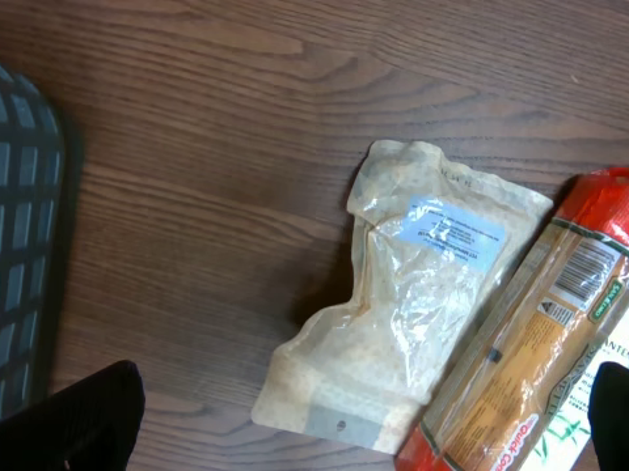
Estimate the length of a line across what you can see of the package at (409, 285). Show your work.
Real span ≈ 21.8 cm
Edge pixels: (338, 439), (465, 166)
Span in pixels = √((465 - 338)² + (439 - 166)²) = 301 px
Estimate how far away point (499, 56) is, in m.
0.309
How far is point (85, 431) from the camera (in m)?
0.077
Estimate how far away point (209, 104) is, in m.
0.306
